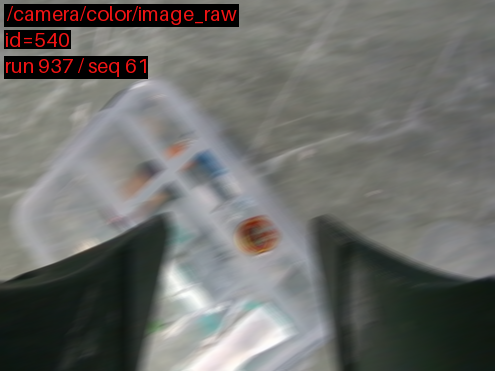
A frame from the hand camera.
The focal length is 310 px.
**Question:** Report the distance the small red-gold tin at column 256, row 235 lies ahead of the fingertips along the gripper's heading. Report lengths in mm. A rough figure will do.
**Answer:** 23 mm

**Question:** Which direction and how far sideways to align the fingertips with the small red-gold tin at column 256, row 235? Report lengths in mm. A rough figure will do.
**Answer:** Right: 5 mm

